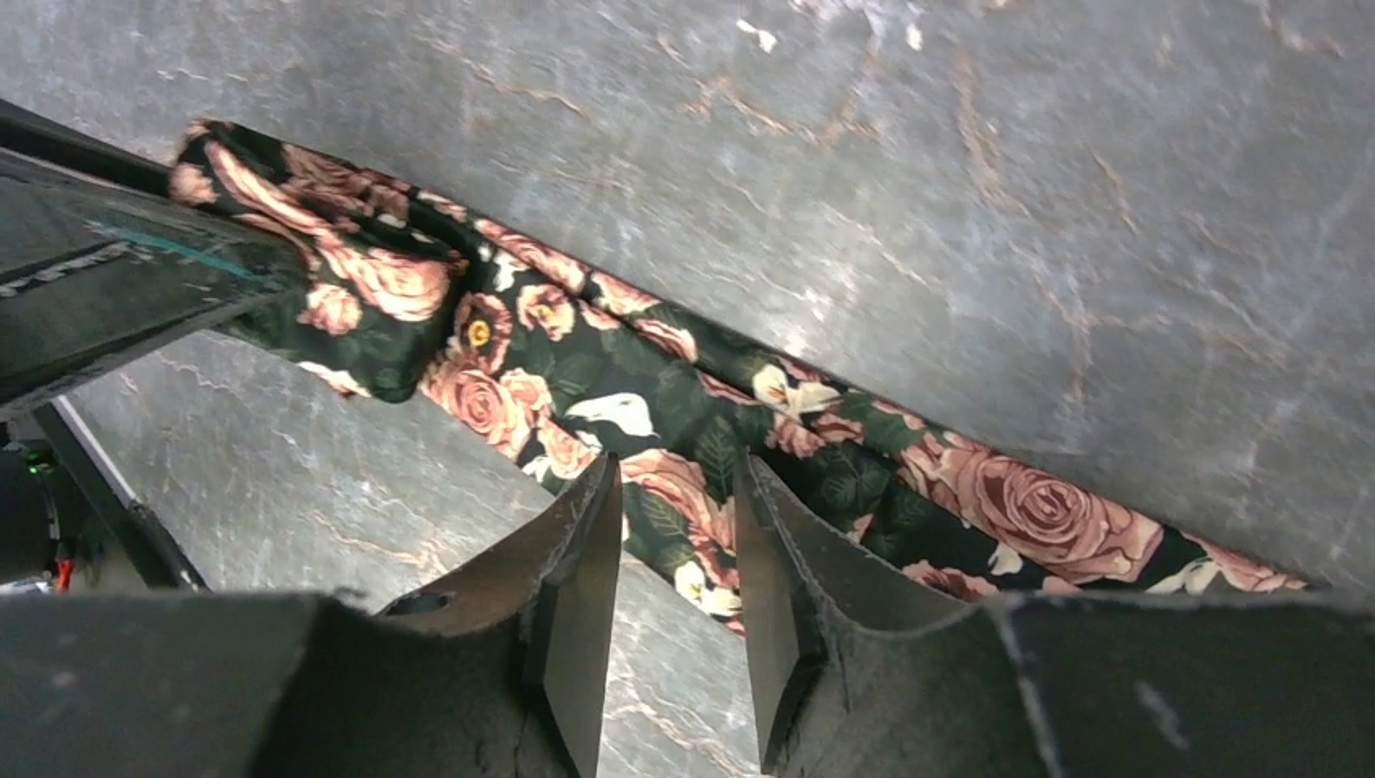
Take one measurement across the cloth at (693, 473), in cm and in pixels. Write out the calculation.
Physical span ≈ 6.1 cm
Edge pixels: (652, 567), (753, 342)
Apparent span = √((753 − 652)² + (567 − 342)²) = 247 px
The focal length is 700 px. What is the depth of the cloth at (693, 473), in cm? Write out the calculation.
Depth = focal length × physical span / apparent span = 700 × 6.1 / 247 = 17.3 cm
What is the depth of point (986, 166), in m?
0.13
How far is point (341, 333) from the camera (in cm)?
18.1
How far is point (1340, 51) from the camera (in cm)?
10.6
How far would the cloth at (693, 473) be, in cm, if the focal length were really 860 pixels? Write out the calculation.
Depth = focal length × physical span / apparent span = 860 × 6.1 / 247 = 21.2 cm
